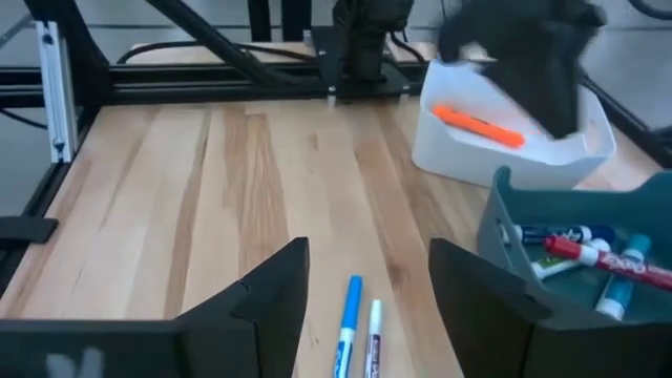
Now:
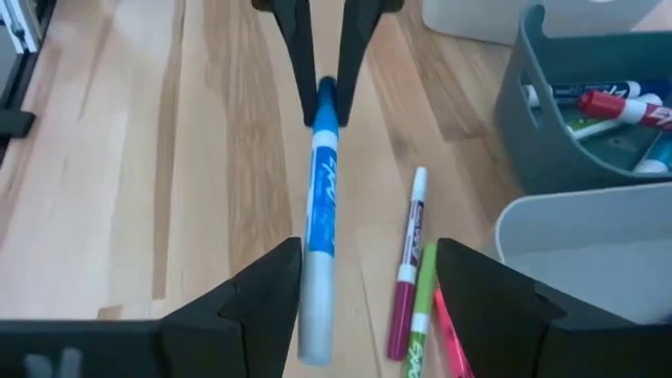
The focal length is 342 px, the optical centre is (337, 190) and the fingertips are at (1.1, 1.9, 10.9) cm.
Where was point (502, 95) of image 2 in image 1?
[480, 232]
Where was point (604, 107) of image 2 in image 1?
[564, 250]
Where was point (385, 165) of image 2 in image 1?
[383, 292]
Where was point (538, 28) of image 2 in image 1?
[506, 184]
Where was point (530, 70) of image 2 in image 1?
[501, 216]
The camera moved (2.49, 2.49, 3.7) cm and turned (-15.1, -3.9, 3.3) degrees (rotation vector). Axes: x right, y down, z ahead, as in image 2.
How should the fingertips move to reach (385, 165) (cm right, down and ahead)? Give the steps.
Match in image 1: (383, 292)
Lens distortion: small
Without the rotation = (383, 292) rotated by (15.1, 3.9, -3.3) degrees = (408, 196)
Parallax in y = 196 − 165 = 31 px
Pixels from centre = 196 − 190 = 6 px
Depth = (focal length × move down − pixels from centre × move ahead) ÷ parallax = (342 × 2.49 − 6 × 3.7) ÷ 31 = (851.58 − 22.2) ÷ 31 = 829.38 ÷ 31 = 26.8 cm
Right of the camera = (x − centre x) × depth ÷ focal length = (385 − 337) × 26.8 ÷ 342 = 3.8 cm
Down from the camera = (y − centre y) × depth ÷ focal length = (165 − 190) × 26.8 ÷ 342 = -2.0 cm
Offset = (right, down, depth) − fingertips = (3.8, -2.0, 26.8) − (1.1, 1.9, 10.9) = (2.7, -3.9, 15.9) cm
Is that point where the fingertips would close? no
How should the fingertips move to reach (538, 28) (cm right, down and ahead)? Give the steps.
Match in image 1: (506, 184)
Lens distortion: small
Without the rotation = (506, 184) rotated by (15.1, 3.9, -3.3) degrees = (541, 78)
Parallax in y = 78 − 28 = 50 px
Pixels from centre = 78 − 190 = -112 px
Depth = (focal length × move down − pixels from centre × move ahead) ÷ parallax = (342 × 2.49 − (-112) × 3.7) ÷ 50 = (851.58 − (-414.4)) ÷ 50 = 1265.98 ÷ 50 = 25.3 cm
Right of the camera ≈ 15.0 cm
Down from the camera ≈ -12.2 cm
Offset = (right, down, depth) − fingertips = (15.0, -12.2, 25.3) − (1.1, 1.9, 10.9) = (13.9, -14.1, 14.4) cm
Is that point where the fingertips would close? no
